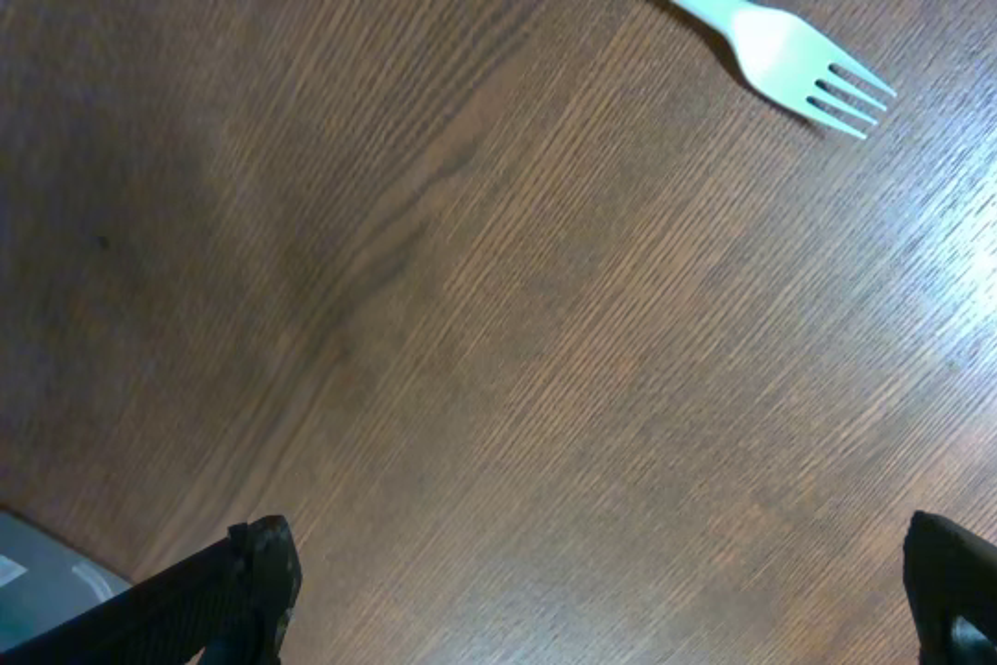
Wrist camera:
What forward distance along the gripper's axis separates the fingertips from the white plastic fork?
A. 379 mm
B. 240 mm
C. 152 mm
C
In the left-right direction, how far is the white plastic fork from the fingers?
A. right by 67 mm
B. left by 67 mm
A
in gripper frame, up/down to the white plastic fork?
A. up by 72 mm
B. down by 72 mm
A
